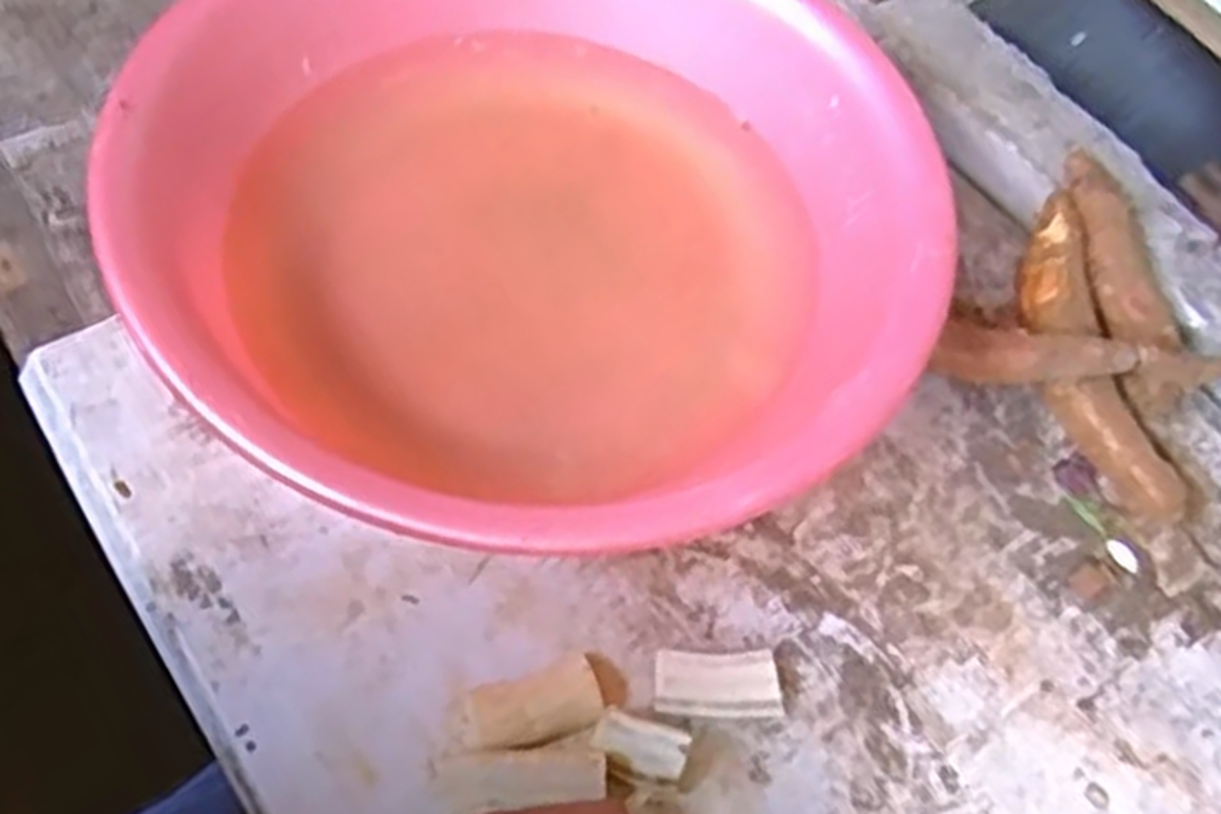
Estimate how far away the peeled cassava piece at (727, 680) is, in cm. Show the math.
Edge pixels: (654, 685), (780, 685)
Actual size: about 5.8 cm
Size in the image = 780 - 654 = 126 px
Focal length: about 1160 px
Distance = focal length * actual size / size in the image = 1160 * 5.8 / 126 = 53.4 cm
